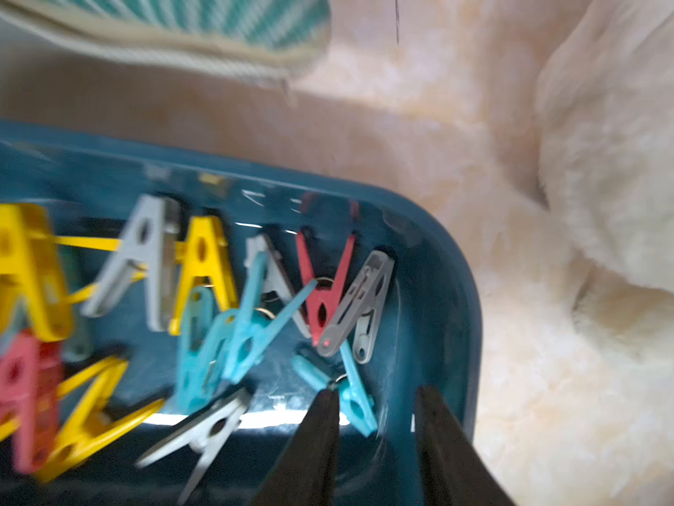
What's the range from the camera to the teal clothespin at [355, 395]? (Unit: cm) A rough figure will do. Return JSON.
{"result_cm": 15}
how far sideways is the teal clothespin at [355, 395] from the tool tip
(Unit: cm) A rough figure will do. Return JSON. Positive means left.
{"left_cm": 1}
